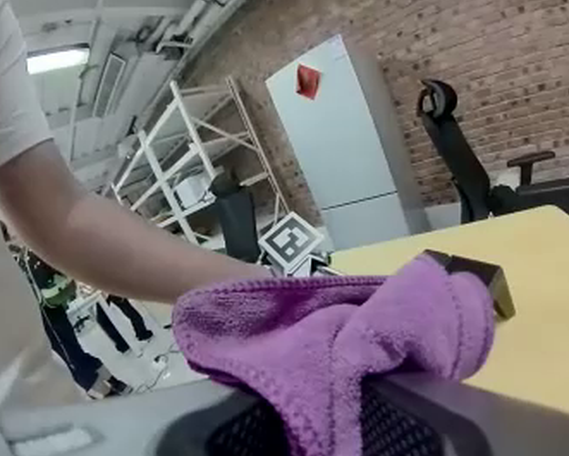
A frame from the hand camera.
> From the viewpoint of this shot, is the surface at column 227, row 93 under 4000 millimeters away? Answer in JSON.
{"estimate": true}
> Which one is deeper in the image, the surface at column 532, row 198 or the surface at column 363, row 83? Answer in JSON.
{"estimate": "surface at column 363, row 83"}
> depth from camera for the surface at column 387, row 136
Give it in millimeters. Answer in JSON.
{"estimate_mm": 1150}
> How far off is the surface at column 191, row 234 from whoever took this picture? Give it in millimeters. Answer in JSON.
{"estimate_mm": 2474}
